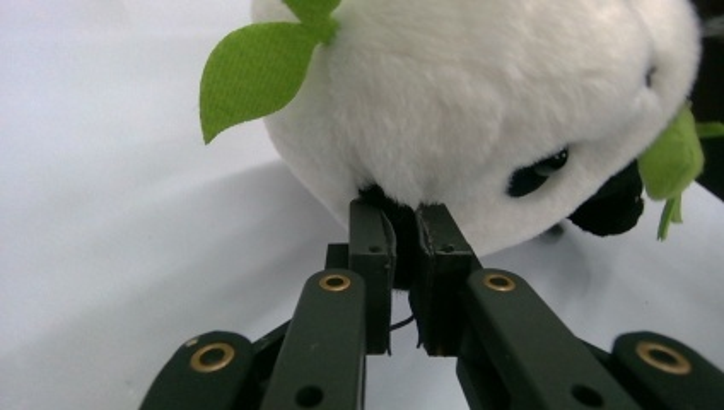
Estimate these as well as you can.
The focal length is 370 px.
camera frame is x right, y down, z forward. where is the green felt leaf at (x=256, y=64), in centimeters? (-2.6, -3.5, 9.2)
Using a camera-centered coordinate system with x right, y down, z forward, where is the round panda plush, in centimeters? (3.2, -2.7, 10.2)
